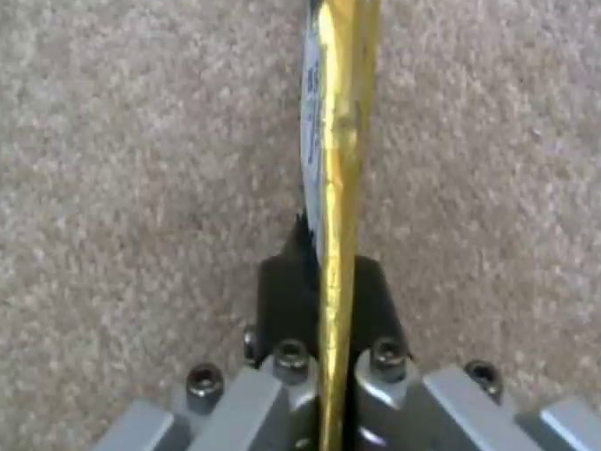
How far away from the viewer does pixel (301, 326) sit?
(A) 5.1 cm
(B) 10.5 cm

(B) 10.5 cm

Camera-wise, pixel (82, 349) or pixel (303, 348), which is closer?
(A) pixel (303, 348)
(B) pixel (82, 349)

(A) pixel (303, 348)

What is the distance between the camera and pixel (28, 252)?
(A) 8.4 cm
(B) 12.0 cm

(B) 12.0 cm

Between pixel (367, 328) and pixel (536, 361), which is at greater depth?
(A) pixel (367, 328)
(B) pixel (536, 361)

(B) pixel (536, 361)

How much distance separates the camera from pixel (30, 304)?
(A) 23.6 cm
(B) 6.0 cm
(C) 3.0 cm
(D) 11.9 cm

(D) 11.9 cm

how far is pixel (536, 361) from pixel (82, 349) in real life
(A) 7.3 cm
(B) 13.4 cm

(B) 13.4 cm

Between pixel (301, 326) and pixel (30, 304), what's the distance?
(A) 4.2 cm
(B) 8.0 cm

(B) 8.0 cm

